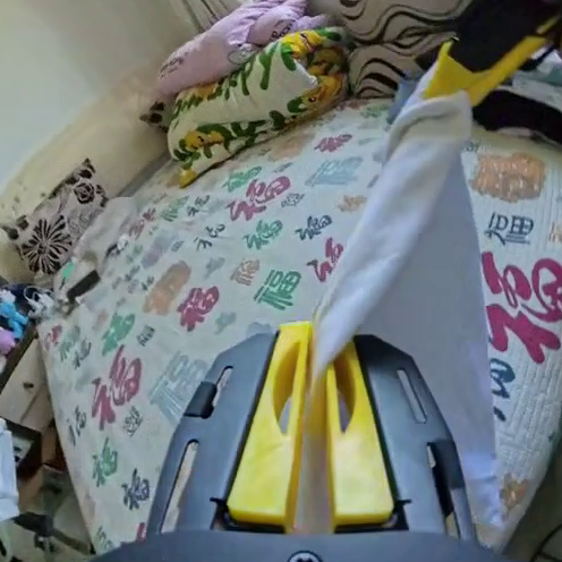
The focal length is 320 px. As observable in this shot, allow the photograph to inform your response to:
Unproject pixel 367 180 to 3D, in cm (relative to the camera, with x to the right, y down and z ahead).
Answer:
(21.8, -26.1, 78.3)

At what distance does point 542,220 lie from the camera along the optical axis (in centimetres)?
46.8

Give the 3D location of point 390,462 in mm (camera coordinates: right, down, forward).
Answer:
(25, 42, 64)

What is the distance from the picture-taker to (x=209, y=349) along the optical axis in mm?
672

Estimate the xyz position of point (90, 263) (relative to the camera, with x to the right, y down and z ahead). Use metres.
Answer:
(-0.921, -0.102, 1.401)

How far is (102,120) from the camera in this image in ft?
5.87

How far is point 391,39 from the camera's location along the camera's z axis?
39.08 inches

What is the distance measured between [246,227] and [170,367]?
0.44 metres

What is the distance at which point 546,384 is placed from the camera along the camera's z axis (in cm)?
33.0

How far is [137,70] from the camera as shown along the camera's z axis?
1839mm

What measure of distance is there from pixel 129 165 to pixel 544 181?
7.159 feet

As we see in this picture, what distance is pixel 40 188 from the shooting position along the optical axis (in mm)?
1658

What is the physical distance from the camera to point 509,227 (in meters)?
0.50

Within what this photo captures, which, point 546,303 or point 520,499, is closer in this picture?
point 520,499

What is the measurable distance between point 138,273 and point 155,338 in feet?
1.36

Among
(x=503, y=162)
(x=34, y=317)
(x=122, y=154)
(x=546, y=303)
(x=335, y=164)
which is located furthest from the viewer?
(x=122, y=154)

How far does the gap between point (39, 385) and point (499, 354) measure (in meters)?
2.00

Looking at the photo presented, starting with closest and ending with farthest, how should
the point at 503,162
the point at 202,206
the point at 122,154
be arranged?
the point at 503,162, the point at 202,206, the point at 122,154

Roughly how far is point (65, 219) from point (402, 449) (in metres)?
1.98

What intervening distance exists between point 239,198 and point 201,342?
0.55 m

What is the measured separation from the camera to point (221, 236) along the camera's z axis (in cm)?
95.3

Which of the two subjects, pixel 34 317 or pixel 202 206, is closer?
pixel 202 206

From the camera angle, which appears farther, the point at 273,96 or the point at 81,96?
the point at 81,96
